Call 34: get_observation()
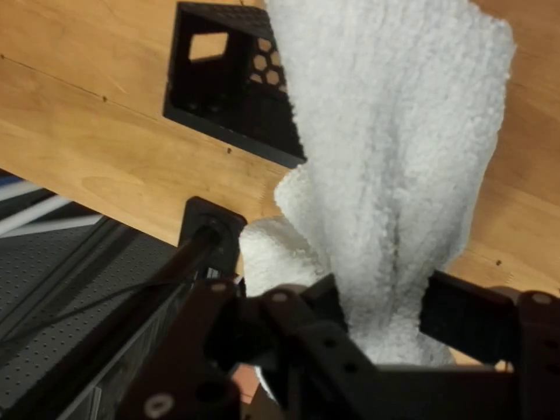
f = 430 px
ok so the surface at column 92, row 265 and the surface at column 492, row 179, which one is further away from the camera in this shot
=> surface at column 92, row 265
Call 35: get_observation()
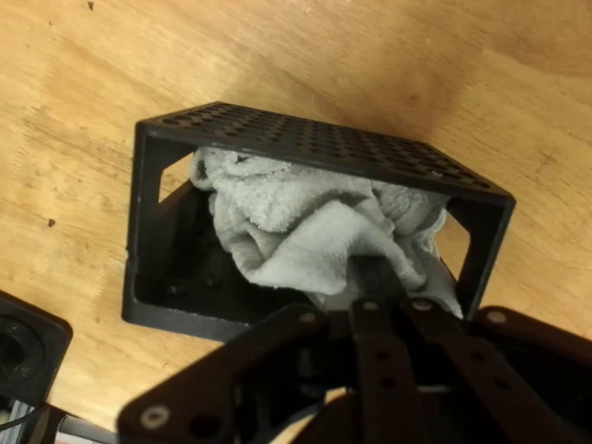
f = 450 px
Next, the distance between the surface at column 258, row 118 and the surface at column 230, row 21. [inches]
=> 2.8
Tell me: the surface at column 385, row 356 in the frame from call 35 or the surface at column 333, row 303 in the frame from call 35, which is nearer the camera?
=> surface at column 385, row 356 in the frame from call 35
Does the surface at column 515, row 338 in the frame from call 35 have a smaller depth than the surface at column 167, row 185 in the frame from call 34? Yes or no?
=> yes
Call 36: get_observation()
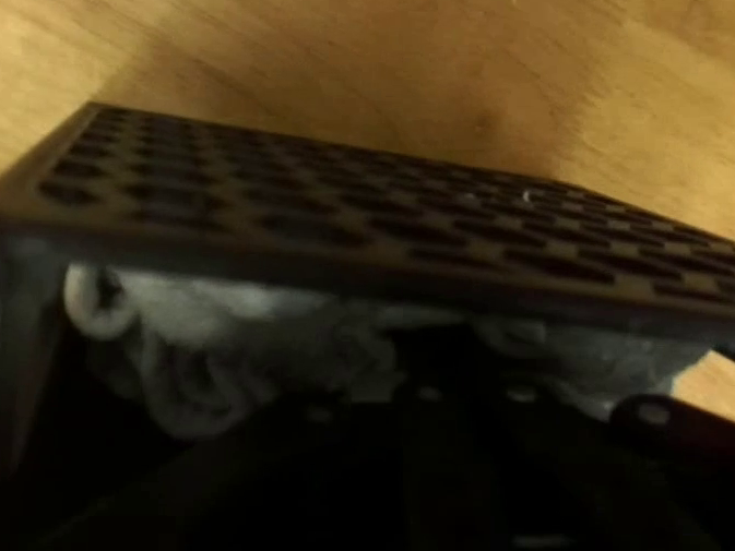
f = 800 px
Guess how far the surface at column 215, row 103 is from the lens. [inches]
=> 8.0
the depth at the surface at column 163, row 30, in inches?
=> 7.6
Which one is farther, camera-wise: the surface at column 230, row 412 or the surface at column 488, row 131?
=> surface at column 488, row 131
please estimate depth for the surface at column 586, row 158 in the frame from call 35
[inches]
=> 11.1
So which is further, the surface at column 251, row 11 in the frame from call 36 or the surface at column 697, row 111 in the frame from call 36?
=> surface at column 697, row 111 in the frame from call 36
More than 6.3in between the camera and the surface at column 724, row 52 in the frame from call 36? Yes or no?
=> yes
